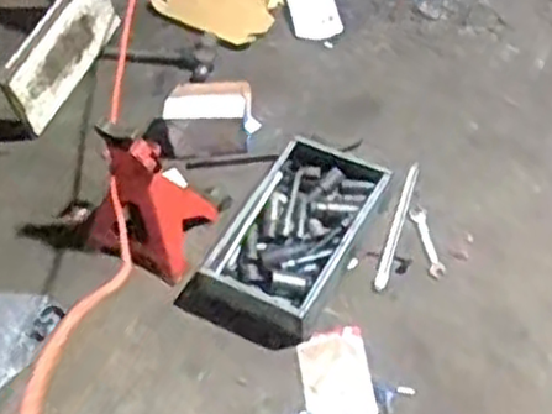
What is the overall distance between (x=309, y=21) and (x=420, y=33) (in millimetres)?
238

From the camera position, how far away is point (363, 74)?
6.155 feet

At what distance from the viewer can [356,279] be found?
1.569 metres

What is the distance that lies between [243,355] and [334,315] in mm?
165

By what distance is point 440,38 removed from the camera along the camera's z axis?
1.907 meters

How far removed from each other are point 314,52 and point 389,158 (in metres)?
0.354

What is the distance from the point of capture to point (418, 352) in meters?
1.532

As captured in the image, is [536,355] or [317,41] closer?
[536,355]

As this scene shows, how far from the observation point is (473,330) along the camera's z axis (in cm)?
156.5

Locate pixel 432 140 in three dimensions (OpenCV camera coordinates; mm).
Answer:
(296, -126, 1716)

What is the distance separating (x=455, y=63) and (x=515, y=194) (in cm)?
36.5

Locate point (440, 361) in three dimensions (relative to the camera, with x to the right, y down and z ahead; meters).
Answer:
(0.278, 0.261, 1.535)

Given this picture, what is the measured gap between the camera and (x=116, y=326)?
149.6 cm

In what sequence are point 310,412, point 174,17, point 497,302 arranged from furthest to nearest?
point 174,17, point 497,302, point 310,412

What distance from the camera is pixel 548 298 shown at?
1590mm

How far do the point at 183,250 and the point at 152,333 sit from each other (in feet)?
0.492

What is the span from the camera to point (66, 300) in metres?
1.590

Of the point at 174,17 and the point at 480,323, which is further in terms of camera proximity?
the point at 174,17

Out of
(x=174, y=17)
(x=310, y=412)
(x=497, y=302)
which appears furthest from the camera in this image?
(x=174, y=17)

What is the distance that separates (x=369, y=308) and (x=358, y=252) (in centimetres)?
10.1

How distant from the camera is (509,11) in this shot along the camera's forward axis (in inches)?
73.70

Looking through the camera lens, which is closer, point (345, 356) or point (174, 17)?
point (345, 356)

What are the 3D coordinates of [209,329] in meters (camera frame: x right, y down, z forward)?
(-0.111, 0.204, 1.524)
